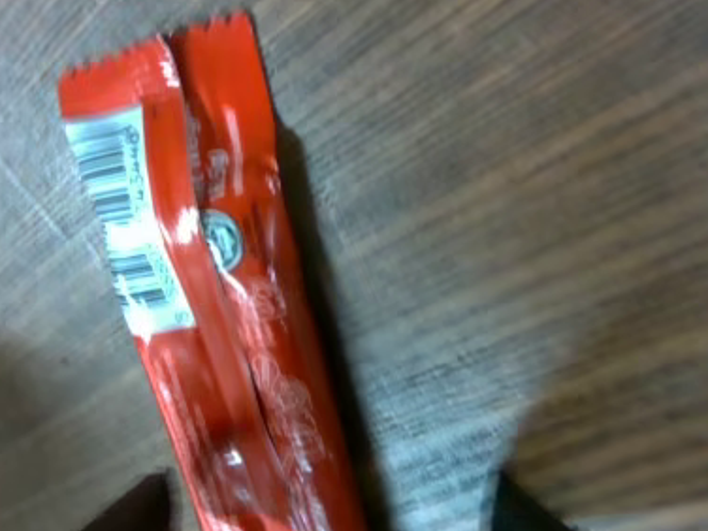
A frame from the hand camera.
Along the camera's viewing axis, the point at column 125, row 456 is 12.6 centimeters out.
In the real scene, the point at column 482, row 136 and the point at column 535, row 130 are separated by 0.6 centimeters, point to point.
The range from the camera to the point at column 238, row 185 is 8.3 centimeters.
